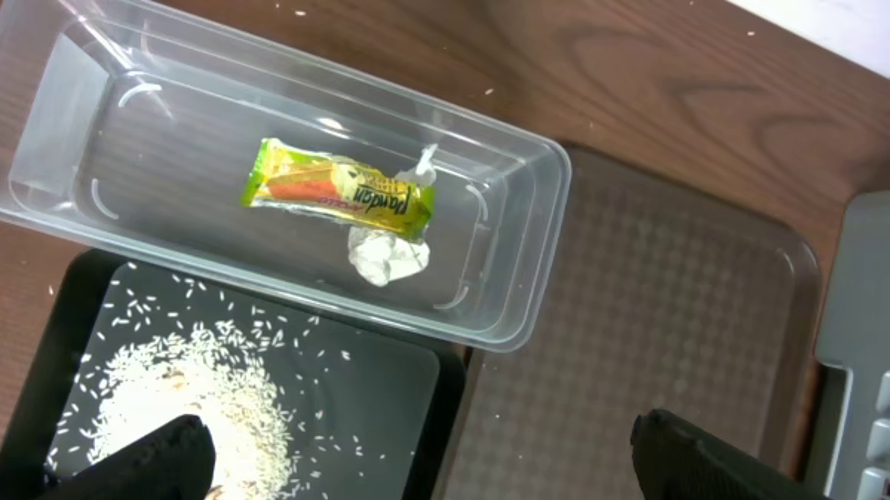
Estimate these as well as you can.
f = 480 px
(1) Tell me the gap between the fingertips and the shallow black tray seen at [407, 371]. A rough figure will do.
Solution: about 284 mm
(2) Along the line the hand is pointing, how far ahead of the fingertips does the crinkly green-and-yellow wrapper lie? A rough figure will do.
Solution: about 257 mm
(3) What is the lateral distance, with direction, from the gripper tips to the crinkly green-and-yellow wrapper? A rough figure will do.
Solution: left by 77 mm
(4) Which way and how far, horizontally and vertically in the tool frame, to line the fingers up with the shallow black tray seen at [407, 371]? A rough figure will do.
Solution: left by 9 mm, down by 165 mm
